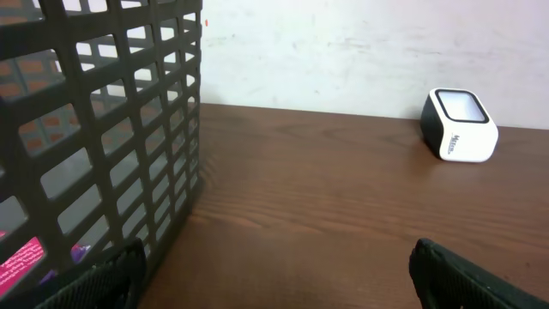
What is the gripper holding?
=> The gripper isn't holding anything; its jaws are open.
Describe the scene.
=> A brown wooden table stands against a pale wall, with a small white and black device near its back right. On the left is a dark plastic basket with a grid of openings, with something pink visible through it. Two dark gripper fingers show at the bottom edge.
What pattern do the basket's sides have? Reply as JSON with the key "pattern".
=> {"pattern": "grid of openings"}
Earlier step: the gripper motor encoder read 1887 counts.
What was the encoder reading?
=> The encoder read 1887 counts.
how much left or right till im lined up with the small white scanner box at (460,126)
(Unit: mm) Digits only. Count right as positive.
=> 283
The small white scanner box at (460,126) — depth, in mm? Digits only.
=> 427
